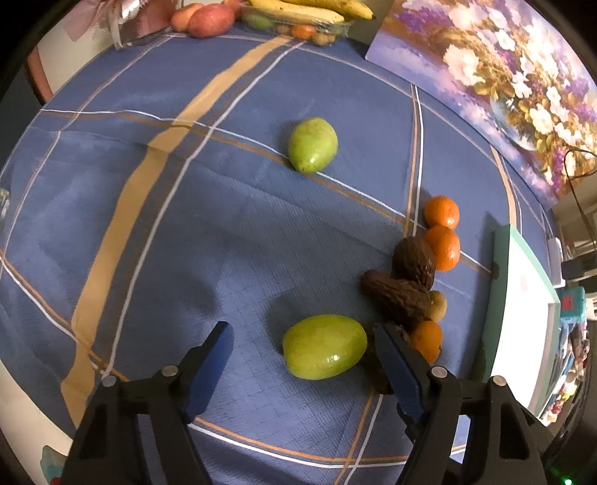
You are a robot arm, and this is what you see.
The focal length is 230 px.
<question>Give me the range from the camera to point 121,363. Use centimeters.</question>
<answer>About 11.1 cm from the camera.</answer>
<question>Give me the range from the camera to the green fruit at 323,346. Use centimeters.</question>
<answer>About 11.5 cm from the camera.</answer>
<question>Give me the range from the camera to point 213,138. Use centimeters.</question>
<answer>About 16.2 cm from the camera.</answer>
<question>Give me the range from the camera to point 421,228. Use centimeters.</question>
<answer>About 18.9 cm from the camera.</answer>
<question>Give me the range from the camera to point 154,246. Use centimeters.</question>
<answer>About 13.5 cm from the camera.</answer>
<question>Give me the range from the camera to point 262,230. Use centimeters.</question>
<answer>About 15.5 cm from the camera.</answer>
